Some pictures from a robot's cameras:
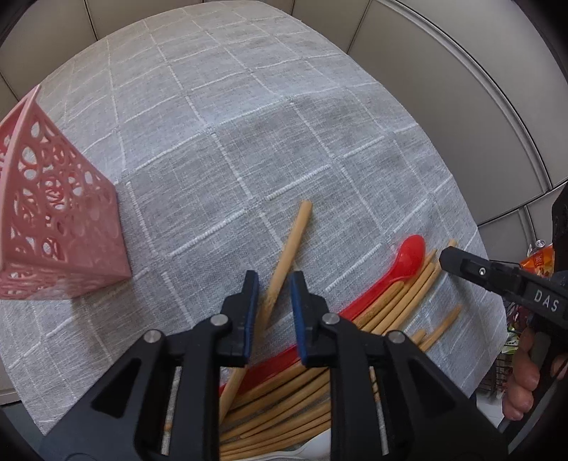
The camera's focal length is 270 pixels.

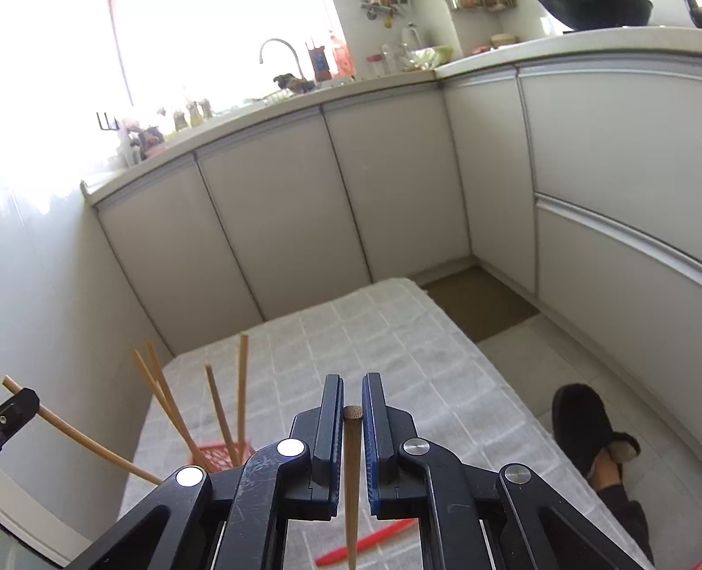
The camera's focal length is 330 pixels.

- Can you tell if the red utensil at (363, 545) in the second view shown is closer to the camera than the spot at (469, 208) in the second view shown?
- yes
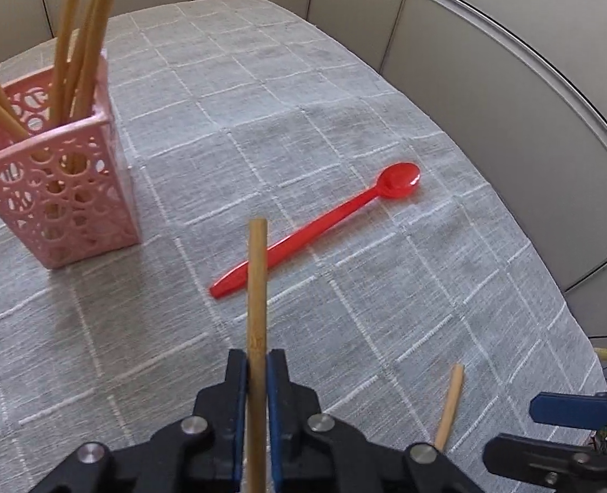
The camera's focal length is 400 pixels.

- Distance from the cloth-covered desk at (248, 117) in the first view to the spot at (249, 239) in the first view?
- Estimated: 9.9 cm.
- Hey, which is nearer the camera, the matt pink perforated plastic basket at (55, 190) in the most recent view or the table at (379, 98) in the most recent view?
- It's the matt pink perforated plastic basket.
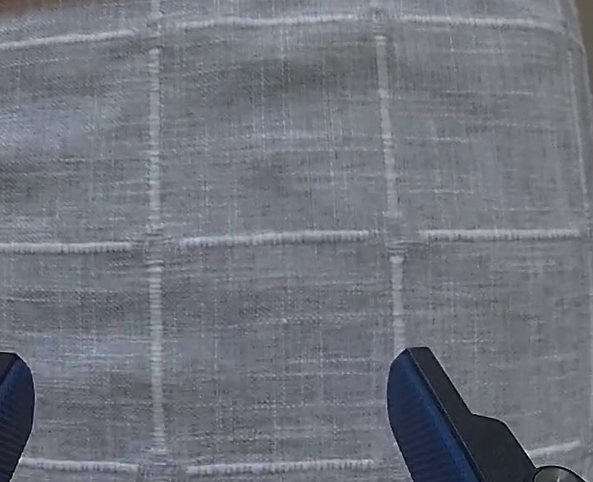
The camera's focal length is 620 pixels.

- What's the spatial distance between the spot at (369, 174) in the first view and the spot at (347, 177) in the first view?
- I get 2.2 cm.
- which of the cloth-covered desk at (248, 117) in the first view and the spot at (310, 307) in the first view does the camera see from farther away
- The cloth-covered desk at (248, 117) in the first view is more distant.
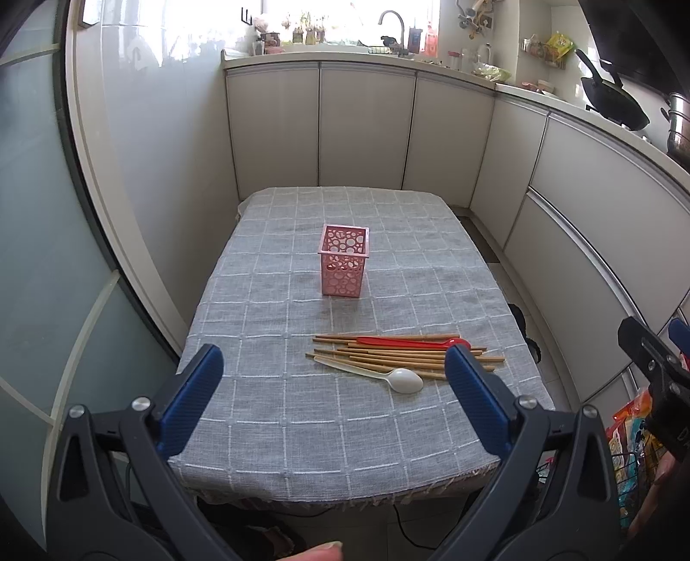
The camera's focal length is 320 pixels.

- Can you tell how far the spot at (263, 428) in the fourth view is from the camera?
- 18.1 cm or so.
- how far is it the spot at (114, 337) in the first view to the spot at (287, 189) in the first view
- 15.6 cm or so.
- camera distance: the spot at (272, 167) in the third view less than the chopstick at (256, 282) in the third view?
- no
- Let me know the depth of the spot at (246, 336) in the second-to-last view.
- I'd estimate 18.3 cm.
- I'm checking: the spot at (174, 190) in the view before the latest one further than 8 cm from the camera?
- yes
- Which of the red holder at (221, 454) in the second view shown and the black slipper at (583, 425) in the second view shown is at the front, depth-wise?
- The red holder is in front.
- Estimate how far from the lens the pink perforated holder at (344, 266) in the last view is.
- 41.7 cm or so.
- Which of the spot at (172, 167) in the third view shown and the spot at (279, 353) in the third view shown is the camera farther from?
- That's the spot at (172, 167) in the third view shown.
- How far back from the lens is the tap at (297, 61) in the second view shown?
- It's 106.5 cm away.
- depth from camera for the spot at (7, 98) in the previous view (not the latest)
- Around 18.5 cm.
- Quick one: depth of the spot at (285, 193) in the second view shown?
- About 92.9 cm.
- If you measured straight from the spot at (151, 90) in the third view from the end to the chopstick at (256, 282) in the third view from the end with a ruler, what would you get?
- Around 26.8 cm, point to point.
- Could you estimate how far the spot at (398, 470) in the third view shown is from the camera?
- 5.8 cm, roughly.
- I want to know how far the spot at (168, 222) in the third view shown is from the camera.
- The spot at (168, 222) in the third view shown sits about 20.2 cm away.
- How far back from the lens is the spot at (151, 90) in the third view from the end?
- The spot at (151, 90) in the third view from the end sits about 27.7 cm away.
